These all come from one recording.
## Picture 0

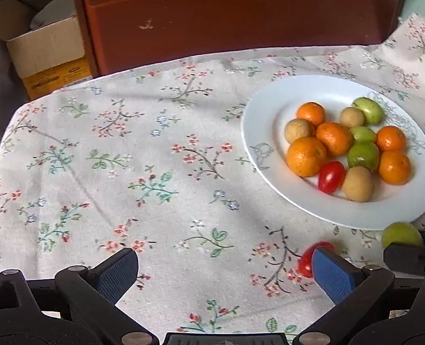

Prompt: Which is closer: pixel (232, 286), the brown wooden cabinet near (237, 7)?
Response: pixel (232, 286)

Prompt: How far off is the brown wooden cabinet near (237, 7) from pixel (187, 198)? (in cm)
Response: 22.9

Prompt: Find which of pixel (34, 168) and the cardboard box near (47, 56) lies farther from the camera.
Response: cardboard box near (47, 56)

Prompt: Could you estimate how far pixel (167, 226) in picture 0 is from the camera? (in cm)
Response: 22.5

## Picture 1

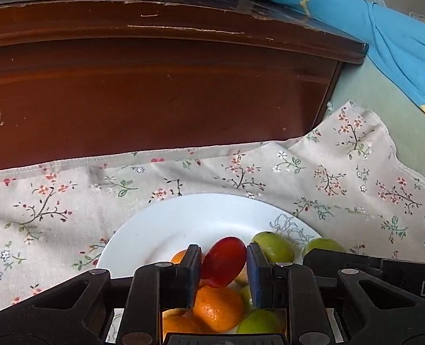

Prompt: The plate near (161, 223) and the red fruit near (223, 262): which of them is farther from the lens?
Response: plate

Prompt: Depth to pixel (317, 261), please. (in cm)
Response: 16.2

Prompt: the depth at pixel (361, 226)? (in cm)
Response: 29.8

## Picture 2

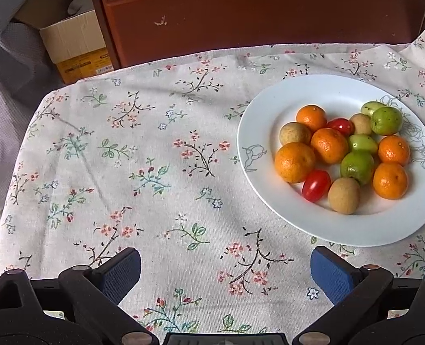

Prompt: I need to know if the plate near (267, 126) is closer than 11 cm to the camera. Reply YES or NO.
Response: NO.

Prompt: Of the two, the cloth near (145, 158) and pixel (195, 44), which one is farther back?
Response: pixel (195, 44)

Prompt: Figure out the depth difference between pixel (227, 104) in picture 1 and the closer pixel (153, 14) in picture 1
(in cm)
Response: 10.9

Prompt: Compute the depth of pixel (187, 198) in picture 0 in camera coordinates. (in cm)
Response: 23.9

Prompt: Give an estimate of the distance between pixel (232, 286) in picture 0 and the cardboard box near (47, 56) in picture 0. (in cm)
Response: 42.3

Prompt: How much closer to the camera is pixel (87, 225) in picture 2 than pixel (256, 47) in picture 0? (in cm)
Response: 11.6

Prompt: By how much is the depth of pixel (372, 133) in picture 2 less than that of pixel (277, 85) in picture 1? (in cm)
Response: 6.4

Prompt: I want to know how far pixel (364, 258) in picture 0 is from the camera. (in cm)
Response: 20.1

